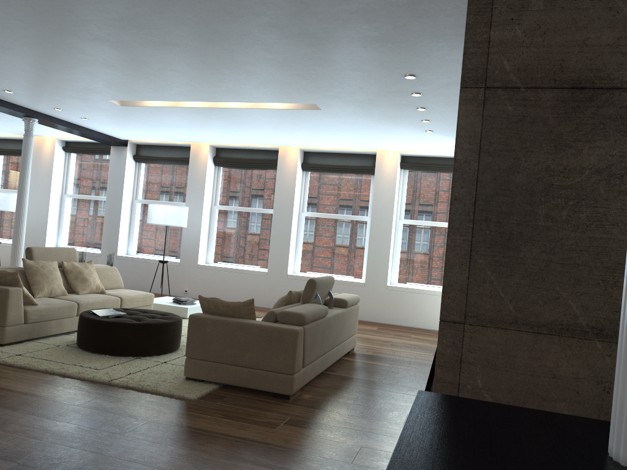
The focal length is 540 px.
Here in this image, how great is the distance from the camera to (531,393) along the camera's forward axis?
7.26ft

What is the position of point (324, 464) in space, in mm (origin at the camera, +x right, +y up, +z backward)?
(63, -1361, -3215)

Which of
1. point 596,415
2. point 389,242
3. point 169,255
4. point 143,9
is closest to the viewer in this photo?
point 596,415

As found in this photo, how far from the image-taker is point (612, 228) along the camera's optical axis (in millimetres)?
2154

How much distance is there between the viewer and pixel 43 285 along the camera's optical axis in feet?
20.4

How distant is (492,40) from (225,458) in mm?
2633

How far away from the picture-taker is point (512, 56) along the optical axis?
7.50 ft

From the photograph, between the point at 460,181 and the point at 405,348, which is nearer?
the point at 460,181

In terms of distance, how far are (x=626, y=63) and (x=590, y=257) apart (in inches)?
31.0

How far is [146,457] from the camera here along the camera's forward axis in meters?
3.09

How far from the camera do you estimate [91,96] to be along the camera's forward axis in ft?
24.2

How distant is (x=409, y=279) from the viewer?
967 centimetres

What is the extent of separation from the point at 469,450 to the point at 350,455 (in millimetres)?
2535

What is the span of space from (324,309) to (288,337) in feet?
2.73

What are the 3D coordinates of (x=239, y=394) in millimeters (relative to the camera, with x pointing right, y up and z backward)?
(-609, -1315, -4478)

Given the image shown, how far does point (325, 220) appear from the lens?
10.1 metres

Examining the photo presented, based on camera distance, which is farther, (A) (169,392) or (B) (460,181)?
(A) (169,392)

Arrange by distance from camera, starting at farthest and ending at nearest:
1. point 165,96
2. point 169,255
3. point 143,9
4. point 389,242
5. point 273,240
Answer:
point 169,255 → point 273,240 → point 389,242 → point 165,96 → point 143,9

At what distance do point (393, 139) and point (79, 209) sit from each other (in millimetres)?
7159

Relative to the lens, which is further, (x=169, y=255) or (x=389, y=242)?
(x=169, y=255)

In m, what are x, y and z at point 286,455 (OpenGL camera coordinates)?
(-0.17, -1.34, -3.31)

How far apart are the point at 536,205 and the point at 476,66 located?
2.12 feet

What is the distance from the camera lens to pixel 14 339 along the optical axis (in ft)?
17.6
